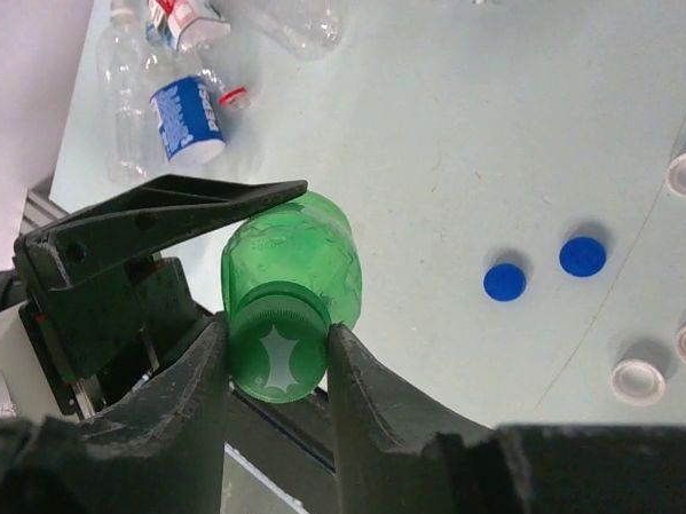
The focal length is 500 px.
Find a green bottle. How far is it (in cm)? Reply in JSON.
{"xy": [292, 269], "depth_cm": 17.3}
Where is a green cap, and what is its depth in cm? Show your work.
Location: (278, 325)
Edge pixels: (275, 402), (282, 283)
Size in the image = sqrt((282 - 275)^2 + (402 - 283)^2) = 119 px
Actual size ≈ 3.5 cm
Depth = focal length * actual size / size in the image = 500 * 3.5 / 119 = 14.7 cm
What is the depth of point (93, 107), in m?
0.655
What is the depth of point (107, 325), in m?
0.209
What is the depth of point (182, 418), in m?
0.083
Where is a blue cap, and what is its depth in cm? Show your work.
Location: (582, 252)
Edge pixels: (582, 237), (582, 276)
Size in the image = 276 - 237 = 39 px
Actual size ≈ 2.8 cm
Depth = focal length * actual size / size in the image = 500 * 2.8 / 39 = 35.9 cm
